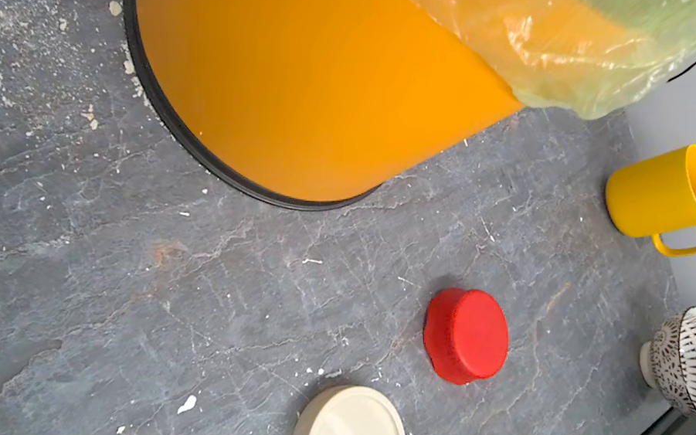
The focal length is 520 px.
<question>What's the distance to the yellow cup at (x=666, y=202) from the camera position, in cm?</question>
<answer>Approx. 54.1 cm.</answer>
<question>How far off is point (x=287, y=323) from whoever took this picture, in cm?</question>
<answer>Approx. 34.9 cm.</answer>
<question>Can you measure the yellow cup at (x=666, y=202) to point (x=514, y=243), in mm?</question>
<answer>Approx. 193 mm.</answer>
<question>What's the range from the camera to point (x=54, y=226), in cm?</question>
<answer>Approx. 28.7 cm.</answer>
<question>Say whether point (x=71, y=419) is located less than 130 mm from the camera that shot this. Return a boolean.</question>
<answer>False</answer>
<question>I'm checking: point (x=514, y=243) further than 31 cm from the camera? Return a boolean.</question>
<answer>True</answer>
